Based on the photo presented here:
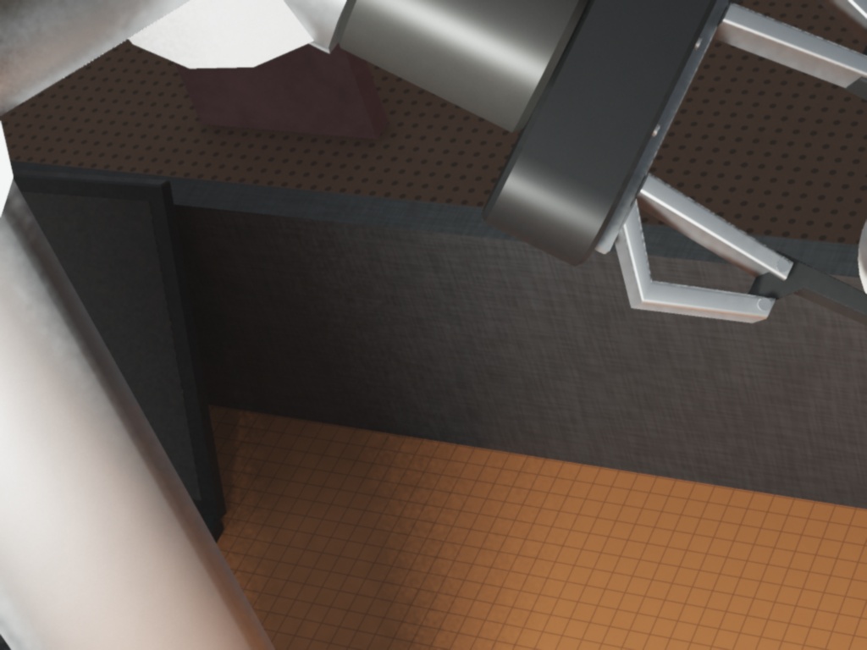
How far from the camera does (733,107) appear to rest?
2494 mm

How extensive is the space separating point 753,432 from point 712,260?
0.377 ft

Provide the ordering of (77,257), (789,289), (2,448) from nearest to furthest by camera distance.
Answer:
(2,448), (789,289), (77,257)

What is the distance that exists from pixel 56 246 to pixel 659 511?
1.120 ft

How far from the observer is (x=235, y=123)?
2.715 m

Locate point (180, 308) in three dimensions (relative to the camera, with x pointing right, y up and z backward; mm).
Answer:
(-130, 8, -1106)

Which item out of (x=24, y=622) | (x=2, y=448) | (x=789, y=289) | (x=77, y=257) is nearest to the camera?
(x=2, y=448)

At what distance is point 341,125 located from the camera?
103.67 inches

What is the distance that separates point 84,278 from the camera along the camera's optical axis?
1.127 meters

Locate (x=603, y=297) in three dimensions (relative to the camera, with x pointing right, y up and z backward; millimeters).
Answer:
(81, 13, -1024)

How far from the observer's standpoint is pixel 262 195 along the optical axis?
109.8 centimetres

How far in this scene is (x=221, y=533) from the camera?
1160 mm

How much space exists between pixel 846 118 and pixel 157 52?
1.782 meters

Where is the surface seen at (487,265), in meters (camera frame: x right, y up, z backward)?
(0.026, 0.029, -1.043)

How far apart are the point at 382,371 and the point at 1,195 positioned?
1.917 feet

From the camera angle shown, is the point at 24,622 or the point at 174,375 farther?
the point at 174,375

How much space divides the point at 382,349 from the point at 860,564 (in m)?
0.271

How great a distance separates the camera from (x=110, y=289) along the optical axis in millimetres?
1122

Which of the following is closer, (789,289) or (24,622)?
(24,622)

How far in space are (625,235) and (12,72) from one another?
0.767 feet

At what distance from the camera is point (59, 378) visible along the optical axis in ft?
2.115

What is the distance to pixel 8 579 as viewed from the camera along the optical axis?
681 millimetres
